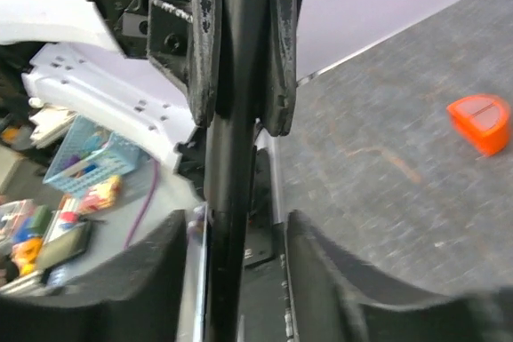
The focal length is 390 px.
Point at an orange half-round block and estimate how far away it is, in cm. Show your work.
Location: (479, 113)
Endpoints: (463, 98), (507, 142)
Size in the image = √((507 - 463)² + (142 - 98)²) = 62 px
Actual size ≈ 6.3 cm
Depth = focal length · actual size / size in the image = 390 · 6.3 / 62 = 39.6 cm
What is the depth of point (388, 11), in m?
0.654
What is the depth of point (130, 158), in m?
0.814
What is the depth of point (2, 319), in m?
0.044
